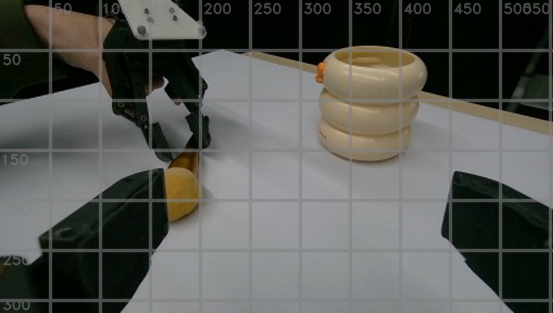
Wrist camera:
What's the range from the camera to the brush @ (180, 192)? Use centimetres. I'd estimate 23.6 cm.
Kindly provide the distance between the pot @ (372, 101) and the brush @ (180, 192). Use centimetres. Approximately 18.7 cm.
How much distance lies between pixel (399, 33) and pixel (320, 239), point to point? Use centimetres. I get 168.1 cm.
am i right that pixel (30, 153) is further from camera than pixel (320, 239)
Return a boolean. true
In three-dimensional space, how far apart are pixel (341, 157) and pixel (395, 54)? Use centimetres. The distance is about 12.4 cm.
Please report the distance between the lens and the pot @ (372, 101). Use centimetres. 25.9 cm from the camera.
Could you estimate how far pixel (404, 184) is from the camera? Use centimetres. Close to 27.0 cm.
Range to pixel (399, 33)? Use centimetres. Roughly 157.5 cm from the viewpoint.
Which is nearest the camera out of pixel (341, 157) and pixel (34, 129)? Looks like pixel (341, 157).
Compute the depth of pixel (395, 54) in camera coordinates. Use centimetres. It's about 30.0 cm away.
